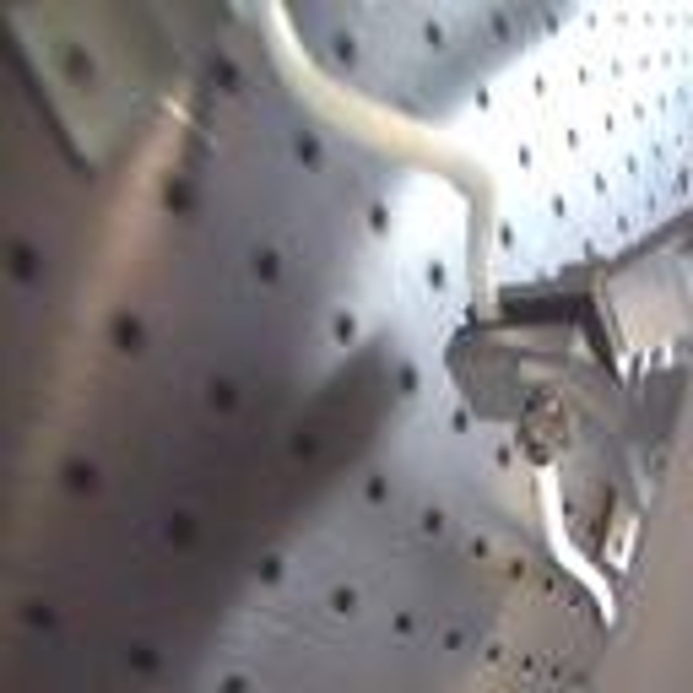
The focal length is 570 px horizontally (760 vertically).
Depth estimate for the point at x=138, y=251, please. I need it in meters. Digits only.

0.113

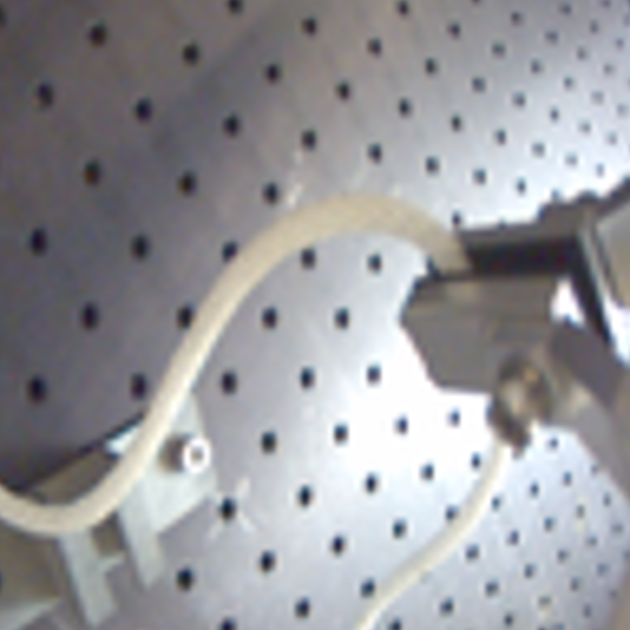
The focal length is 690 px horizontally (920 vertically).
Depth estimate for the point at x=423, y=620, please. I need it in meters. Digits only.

0.315

